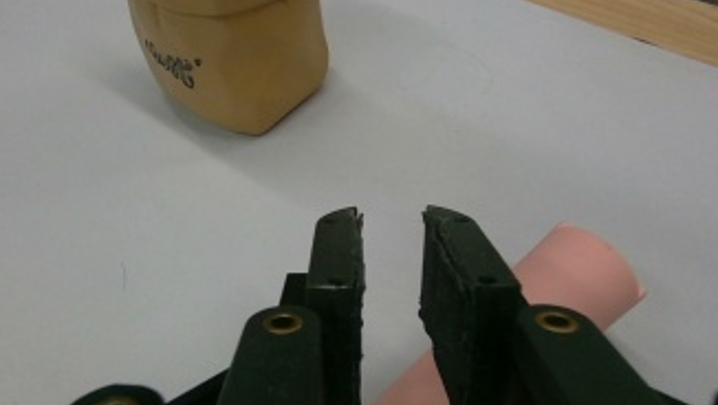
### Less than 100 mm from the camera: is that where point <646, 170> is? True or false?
False.

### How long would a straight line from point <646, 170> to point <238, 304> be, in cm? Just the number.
16.6

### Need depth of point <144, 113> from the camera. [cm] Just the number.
22.3

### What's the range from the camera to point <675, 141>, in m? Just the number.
0.203

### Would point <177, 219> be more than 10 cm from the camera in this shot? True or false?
True.

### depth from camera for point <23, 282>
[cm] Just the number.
16.8

